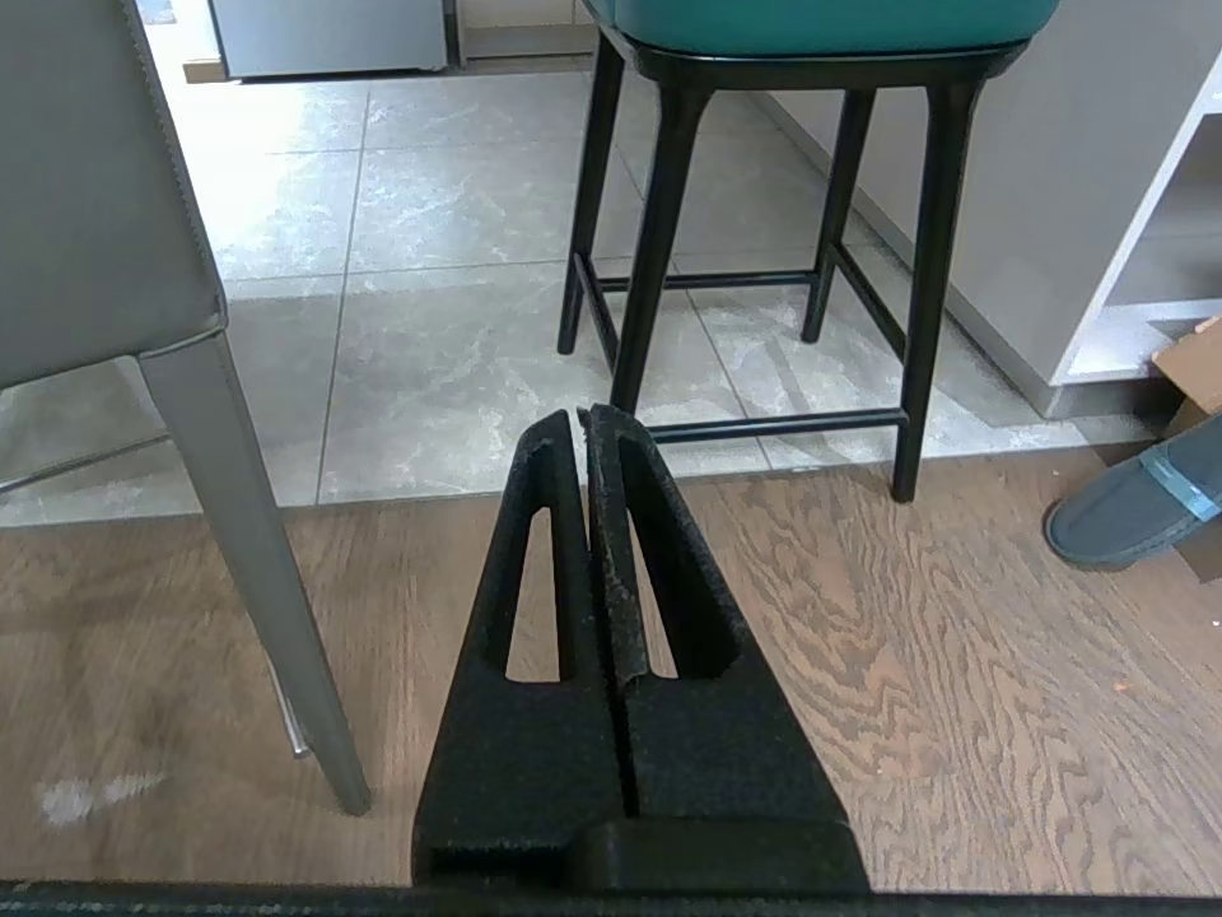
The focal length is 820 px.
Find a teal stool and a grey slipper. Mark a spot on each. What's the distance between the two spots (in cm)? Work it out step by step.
Teal stool: pixel (856, 46), depth ≈ 65.1 cm
Grey slipper: pixel (1166, 488), depth ≈ 89.0 cm
Gap in the image plane ≈ 57.0 cm
Depth gap = 89.0 - 65.1 = 23.9 cm
Total distance = √(gap in the image plane² + depth gap²) = √(57.0² + 23.9²) = 61.8 cm
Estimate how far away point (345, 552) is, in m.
0.984
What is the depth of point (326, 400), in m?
1.194
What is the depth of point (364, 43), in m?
2.223
